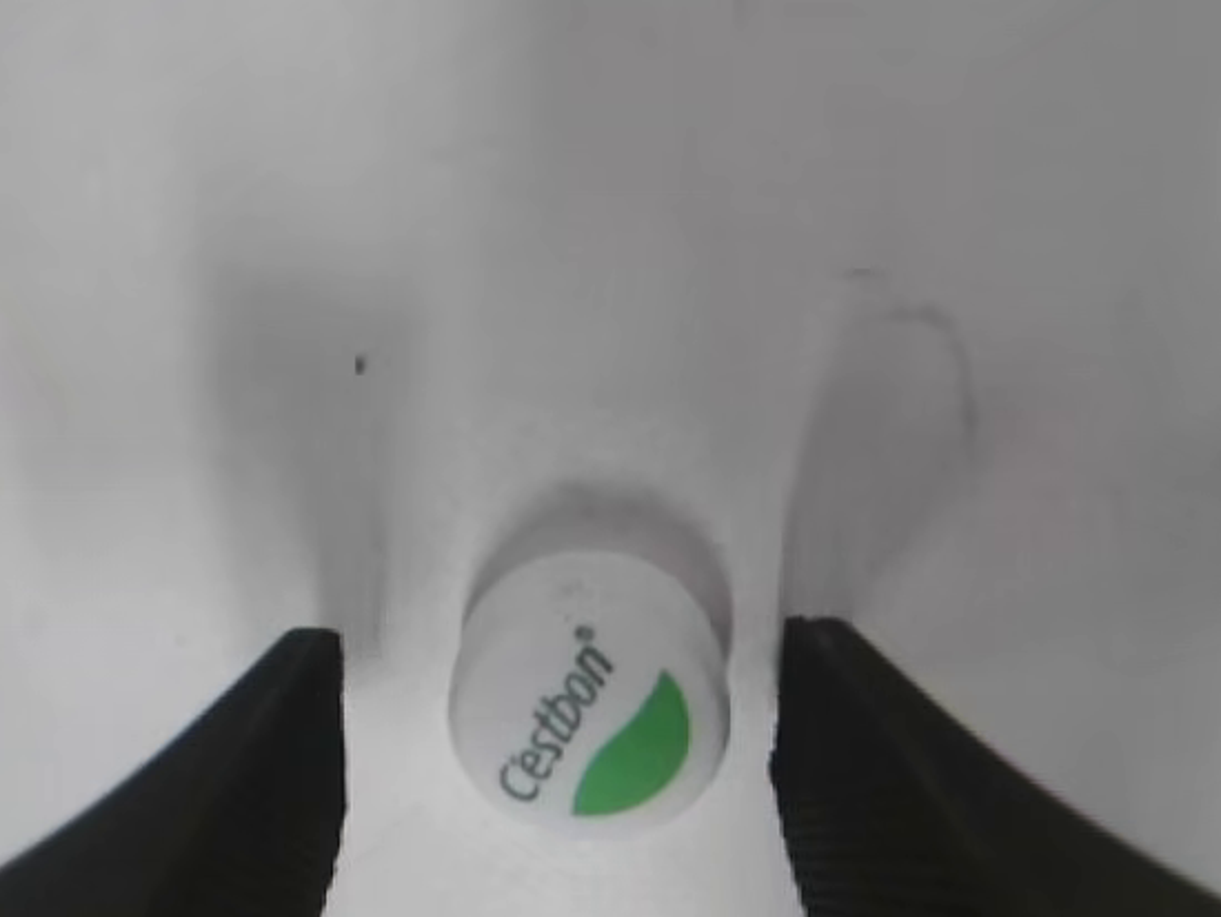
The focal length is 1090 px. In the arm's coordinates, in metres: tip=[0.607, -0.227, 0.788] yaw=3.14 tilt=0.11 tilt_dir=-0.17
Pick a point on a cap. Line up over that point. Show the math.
Cap: pixel (589, 709)
Spot straight below the gripper: (562, 705)
Offset right in the picture ≈ 0.004 m
Offset up in the picture ≈ 0.006 m
Picture right, in the arm's axes = (cos(yaw), sin(yaw)) = (cos(3.14), sin(3.14)) = (-1.000, 0.002)
Picture up, in the arm's axes = (-sin(yaw), cos(yaw)) = (-0.002, -1.000)
Move = offset right × picture right + offset up × picture up = 0.004 × (-1.000, 0.002) + 0.006 × (-0.002, -1.000) = (-0.004, -0.006) m
Goal = tip + move = (0.607, -0.227) + (-0.004, -0.006) = (0.603, -0.233) m
Length of the move = √((-0.004)² + (-0.006)²) = 0.007 m
Lined up before moving (within 0.02 m)? 0.007 < 0.02, so yes
